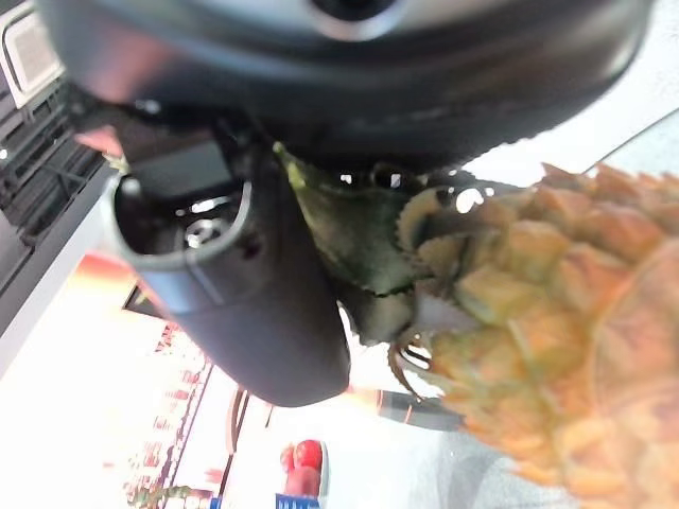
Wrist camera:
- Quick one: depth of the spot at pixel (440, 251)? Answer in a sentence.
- In this image, the depth of the spot at pixel (440, 251) is roughly 82 millimetres.
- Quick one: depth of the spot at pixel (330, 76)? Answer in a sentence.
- Looking through the camera, the spot at pixel (330, 76) is about 45 millimetres away.
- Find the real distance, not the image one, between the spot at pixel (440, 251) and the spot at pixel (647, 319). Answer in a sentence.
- Taking depth into account, the spot at pixel (440, 251) and the spot at pixel (647, 319) are 42 millimetres apart.
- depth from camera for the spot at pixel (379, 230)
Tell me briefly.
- The spot at pixel (379, 230) sits 82 millimetres from the camera.
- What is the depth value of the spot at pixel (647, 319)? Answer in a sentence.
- Measured from the camera, the spot at pixel (647, 319) is 61 millimetres away.
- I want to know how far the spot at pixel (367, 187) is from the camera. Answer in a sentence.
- Relative to the camera, the spot at pixel (367, 187) sits at a depth of 78 millimetres.
